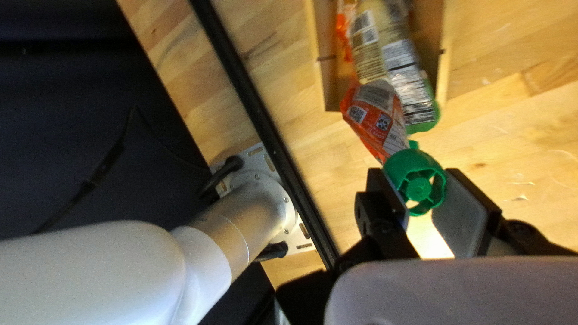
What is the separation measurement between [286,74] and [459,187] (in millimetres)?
320

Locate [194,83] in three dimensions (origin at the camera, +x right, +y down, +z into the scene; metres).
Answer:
(-0.144, -0.133, 0.491)

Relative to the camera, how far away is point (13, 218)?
0.560 meters

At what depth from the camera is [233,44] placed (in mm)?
438

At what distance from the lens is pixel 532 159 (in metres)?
0.332

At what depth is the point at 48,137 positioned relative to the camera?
649mm

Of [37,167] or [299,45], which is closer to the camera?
[299,45]

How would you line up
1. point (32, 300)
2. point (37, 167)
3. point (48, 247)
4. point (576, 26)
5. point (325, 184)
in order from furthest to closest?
point (37, 167) > point (325, 184) > point (576, 26) > point (48, 247) > point (32, 300)

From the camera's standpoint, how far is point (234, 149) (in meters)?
0.502

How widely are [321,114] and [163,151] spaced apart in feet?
1.885

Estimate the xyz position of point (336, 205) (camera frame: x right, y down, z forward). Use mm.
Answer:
(70, 53, 453)

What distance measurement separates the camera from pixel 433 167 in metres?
0.145

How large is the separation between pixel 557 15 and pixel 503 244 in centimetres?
29.2

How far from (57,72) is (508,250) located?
0.885m

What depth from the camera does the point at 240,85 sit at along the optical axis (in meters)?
0.437

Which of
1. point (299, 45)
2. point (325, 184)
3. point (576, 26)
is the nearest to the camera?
point (576, 26)

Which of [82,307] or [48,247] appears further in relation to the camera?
[48,247]

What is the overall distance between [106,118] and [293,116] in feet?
1.816

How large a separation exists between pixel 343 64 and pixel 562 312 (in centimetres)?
33.9

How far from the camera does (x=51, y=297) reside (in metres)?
0.198

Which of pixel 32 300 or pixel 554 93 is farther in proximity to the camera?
pixel 554 93

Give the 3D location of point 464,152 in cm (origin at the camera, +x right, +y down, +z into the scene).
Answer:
(20.1, -1.9, 35.8)

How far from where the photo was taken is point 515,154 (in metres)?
0.337
